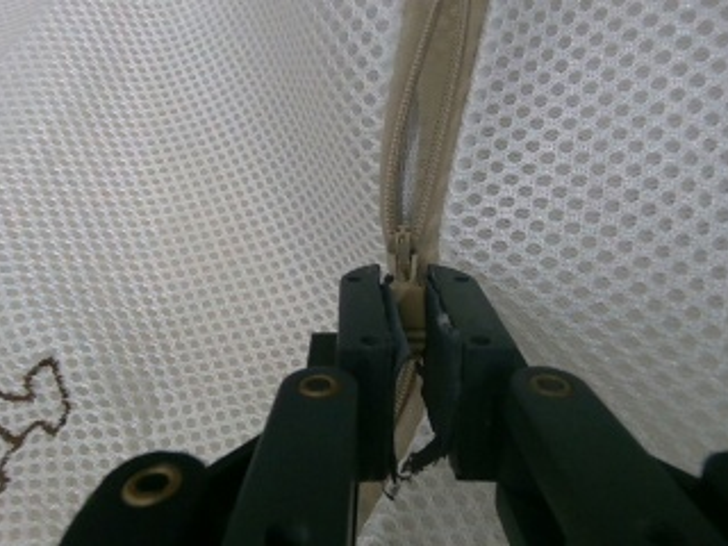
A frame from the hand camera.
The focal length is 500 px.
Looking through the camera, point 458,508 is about 0.10 meters away.
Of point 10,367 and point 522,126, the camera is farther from point 10,367.
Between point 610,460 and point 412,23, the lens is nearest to point 610,460.
